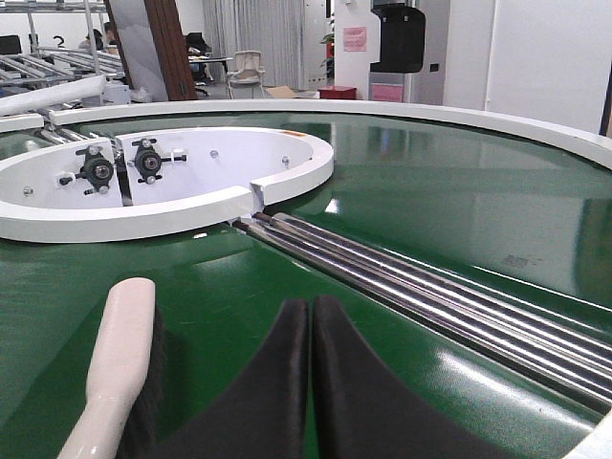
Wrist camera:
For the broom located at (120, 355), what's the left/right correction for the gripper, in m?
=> Left: 0.120 m.
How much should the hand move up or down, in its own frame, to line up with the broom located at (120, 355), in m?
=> Down: 0.127 m.
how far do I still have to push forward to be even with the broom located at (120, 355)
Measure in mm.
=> 157 mm.
